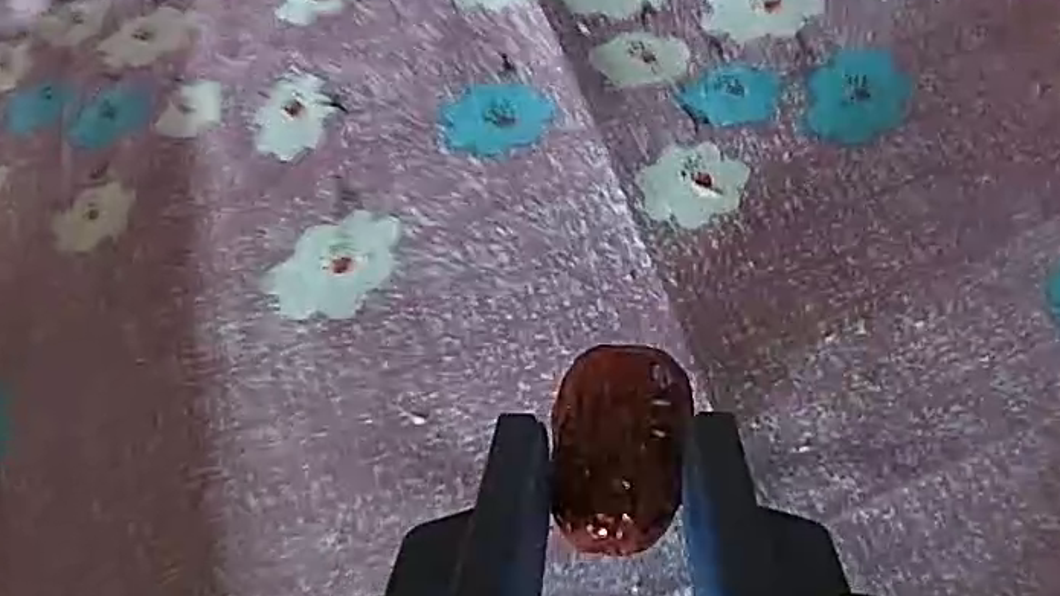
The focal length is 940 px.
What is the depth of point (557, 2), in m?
0.203
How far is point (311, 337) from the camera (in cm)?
15.8
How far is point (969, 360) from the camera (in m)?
0.147
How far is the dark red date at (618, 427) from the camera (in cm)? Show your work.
Actual size ≈ 3.0 cm
Opposite edges: (602, 557), (630, 344)
Apparent size = √((630 - 602)² + (557 - 344)²) = 215 px
Distance from the camera = focal length × actual size / apparent size = 940 × 3.0 / 215 = 13.1 cm
